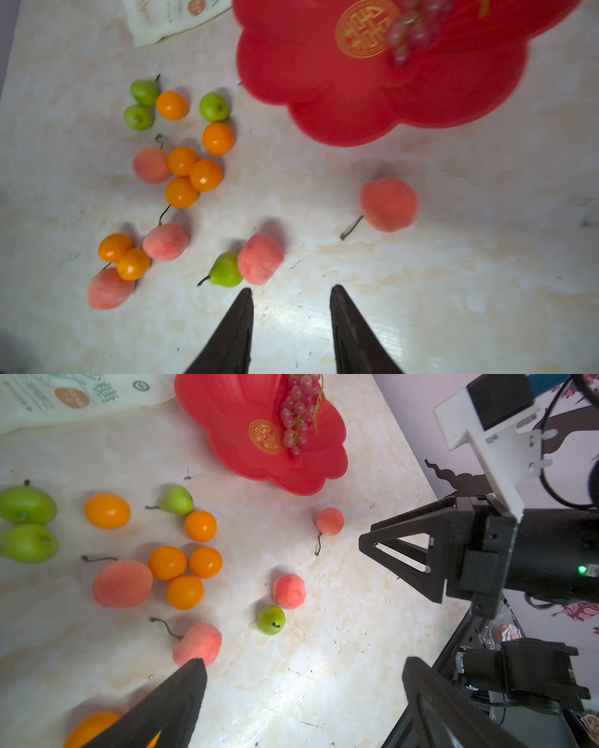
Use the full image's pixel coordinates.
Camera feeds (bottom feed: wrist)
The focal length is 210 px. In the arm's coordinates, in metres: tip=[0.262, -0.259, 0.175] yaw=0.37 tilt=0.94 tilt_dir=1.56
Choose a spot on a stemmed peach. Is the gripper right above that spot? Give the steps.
Stemmed peach: at (197, 644)
Spot straight below the gripper: (232, 654)
Error right in the picture ≈ -0.038 m
Error up in the picture ≈ 0.009 m
Picture right, in the arm's axes = (cos(yaw), sin(yaw)) = (cos(0.37), sin(0.37)) = (0.932, 0.362)
Picture up, in the arm's axes = (-sin(yaw), cos(yaw)) = (-0.362, 0.932)
Move = error right × picture right + error up × picture up = -0.038 × (0.932, 0.362) + 0.009 × (-0.362, 0.932) = (-0.039, -0.005) m
Goal = tip + move = (0.262, -0.259) + (-0.039, -0.005) = (0.223, -0.264) m
Length of the move = √((-0.039)² + (-0.005)²) = 0.039 m
Lined up (within 0.02 m)? 0.039 ≥ 0.02, so no
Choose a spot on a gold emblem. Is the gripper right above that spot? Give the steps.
Gold emblem: at (265, 437)
Spot straight below the gripper: (232, 654)
Error right in the picture ≈ 0.015 m
Error up in the picture ≈ 0.298 m
Picture right, in the arm's axes = (cos(yaw), sin(yaw)) = (cos(0.37), sin(0.37)) = (0.932, 0.362)
Picture up, in the arm's axes = (-sin(yaw), cos(yaw)) = (-0.362, 0.932)
Move = error right × picture right + error up × picture up = 0.015 × (0.932, 0.362) + 0.298 × (-0.362, 0.932) = (-0.094, 0.283) m
Goal = tip + move = (0.262, -0.259) + (-0.094, 0.283) = (0.168, 0.024) m
Length of the move = √((-0.094)² + 0.283²) = 0.298 m
Lined up (within 0.02 m)? 0.298 ≥ 0.02, so no
